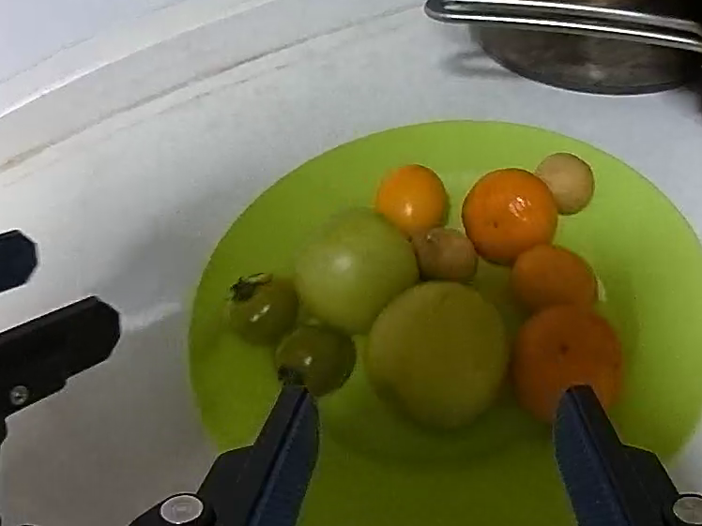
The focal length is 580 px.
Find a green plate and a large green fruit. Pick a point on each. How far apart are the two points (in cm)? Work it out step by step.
Green plate: at (409, 492), depth ~ 18.2 cm
Large green fruit: at (435, 349), depth ~ 18.3 cm
Offset across the image ~ 5.1 cm
Depth offset = 18.3 - 18.2 = 0.1 cm
Straight-line distance = sqrt(offset across the image**2 + depth offset**2) = sqrt(5.1**2 + 0.1**2) = 5.1 cm
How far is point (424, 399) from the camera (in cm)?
18.2
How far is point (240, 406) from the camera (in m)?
0.20
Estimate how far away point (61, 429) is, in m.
0.21
